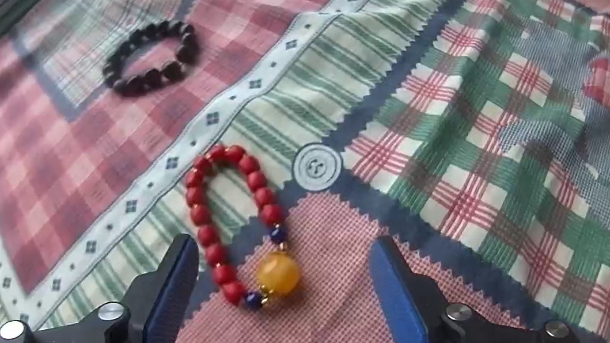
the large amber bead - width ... 1.7 centimetres
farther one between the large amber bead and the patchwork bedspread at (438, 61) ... the patchwork bedspread
